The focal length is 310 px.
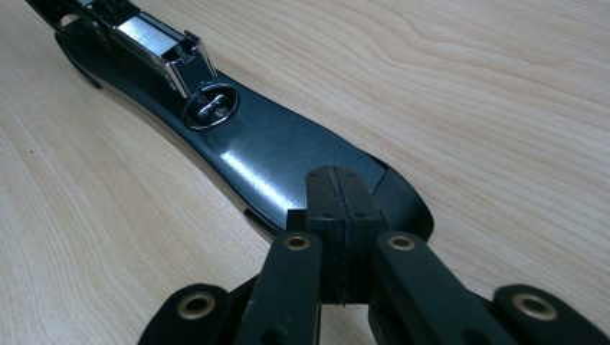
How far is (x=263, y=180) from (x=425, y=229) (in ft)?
0.211

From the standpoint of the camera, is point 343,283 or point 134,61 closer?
point 343,283

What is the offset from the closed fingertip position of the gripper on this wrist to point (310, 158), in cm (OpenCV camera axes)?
(-0.7, -1.2, 1.7)

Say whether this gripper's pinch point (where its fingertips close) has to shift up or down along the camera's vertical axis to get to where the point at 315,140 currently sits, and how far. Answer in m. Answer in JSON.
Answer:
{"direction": "up", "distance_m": 0.020}

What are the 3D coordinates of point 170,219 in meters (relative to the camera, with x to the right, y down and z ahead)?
(-0.059, 0.021, 0.137)

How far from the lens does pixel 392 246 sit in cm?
6.4

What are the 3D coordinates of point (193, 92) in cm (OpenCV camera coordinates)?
(-4.9, -3.5, 13.8)

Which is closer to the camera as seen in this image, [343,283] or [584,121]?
[343,283]

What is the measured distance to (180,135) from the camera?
0.477 ft

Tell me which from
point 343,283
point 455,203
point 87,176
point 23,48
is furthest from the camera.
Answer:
point 23,48

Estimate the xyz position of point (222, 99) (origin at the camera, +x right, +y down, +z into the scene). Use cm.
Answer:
(-3.9, -3.4, 14.7)

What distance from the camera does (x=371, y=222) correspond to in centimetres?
7.0

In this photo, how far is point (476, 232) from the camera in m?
0.120

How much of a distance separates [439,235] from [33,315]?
0.529ft

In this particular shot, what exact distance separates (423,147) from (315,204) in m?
0.085

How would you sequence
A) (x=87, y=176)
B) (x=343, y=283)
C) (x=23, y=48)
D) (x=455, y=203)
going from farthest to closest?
(x=23, y=48)
(x=87, y=176)
(x=455, y=203)
(x=343, y=283)

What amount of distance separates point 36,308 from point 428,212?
15.7 centimetres

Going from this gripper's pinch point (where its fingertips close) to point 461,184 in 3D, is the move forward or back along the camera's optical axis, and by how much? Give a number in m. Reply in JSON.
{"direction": "forward", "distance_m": 0.018}

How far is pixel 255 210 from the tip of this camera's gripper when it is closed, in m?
0.032

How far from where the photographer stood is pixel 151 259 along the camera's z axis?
0.420 feet

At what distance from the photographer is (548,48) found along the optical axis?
0.164 metres

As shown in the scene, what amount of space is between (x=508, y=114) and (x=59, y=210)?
0.215m

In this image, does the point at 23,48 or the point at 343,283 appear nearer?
the point at 343,283

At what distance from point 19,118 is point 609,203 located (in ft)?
0.963

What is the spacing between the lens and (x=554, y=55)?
16.1 centimetres

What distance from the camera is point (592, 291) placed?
0.346 feet

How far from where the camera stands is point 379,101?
158mm
